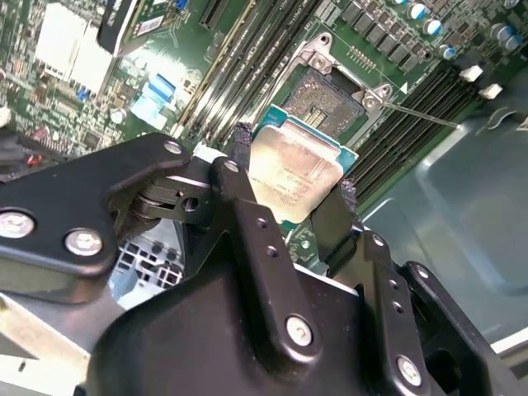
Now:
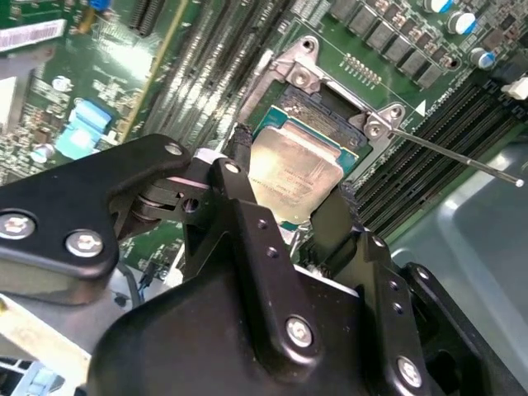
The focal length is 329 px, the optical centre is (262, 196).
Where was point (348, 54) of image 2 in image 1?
[352, 47]
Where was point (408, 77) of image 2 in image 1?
[395, 64]
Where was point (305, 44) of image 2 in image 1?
[322, 38]
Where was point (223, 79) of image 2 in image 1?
[262, 62]
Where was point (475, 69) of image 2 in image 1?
[442, 60]
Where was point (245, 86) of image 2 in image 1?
[277, 68]
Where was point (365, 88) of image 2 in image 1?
[364, 72]
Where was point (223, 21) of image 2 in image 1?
[266, 20]
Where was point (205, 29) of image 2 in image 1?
[252, 25]
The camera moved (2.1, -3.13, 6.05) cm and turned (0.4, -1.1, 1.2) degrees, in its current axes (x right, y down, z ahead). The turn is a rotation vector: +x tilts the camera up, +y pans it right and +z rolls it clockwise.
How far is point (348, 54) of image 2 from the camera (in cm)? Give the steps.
Match in image 1: (352, 47)
Lens distortion: small
Corrected for the turn = (352, 47) rotated by (-0.4, 1.1, -1.2) degrees = (355, 47)
Parallax in x = 355 - 348 = 7 px, too small to triangulate
Depth ≈ 15.1 cm
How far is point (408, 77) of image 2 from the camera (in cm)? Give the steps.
Match in image 1: (395, 64)
Lens distortion: small
Corrected for the turn = (395, 64) rotated by (-0.4, 1.1, -1.2) degrees = (399, 63)
Parallax in y = 63 - 77 = -14 px
Pixels from centre = 63 - 196 = -133 px
Depth = (focal length · move down - pixels from centre · move ahead) / parallax = (329 · (-3.13) - (-133) · 6.05) / (-14) = (-1029.77 - (-804.65)) / (-14) = -225.12 / (-14) = 16.1 cm
